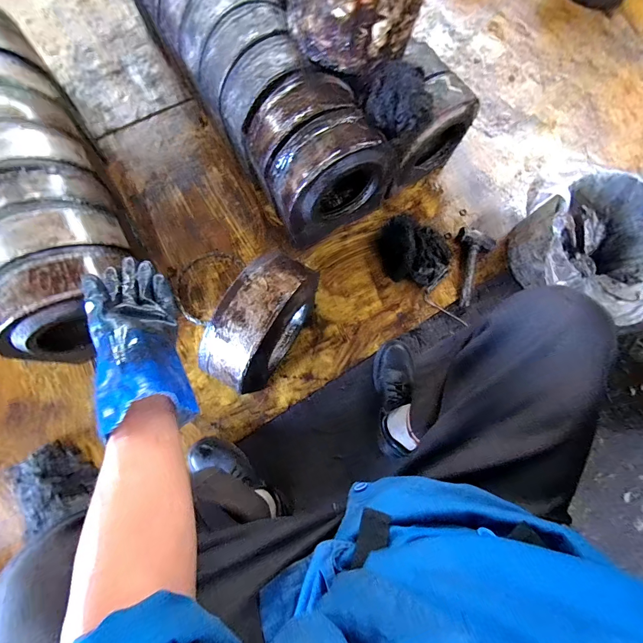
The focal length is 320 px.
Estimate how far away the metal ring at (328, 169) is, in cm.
76.7
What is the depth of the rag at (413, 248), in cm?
86.4
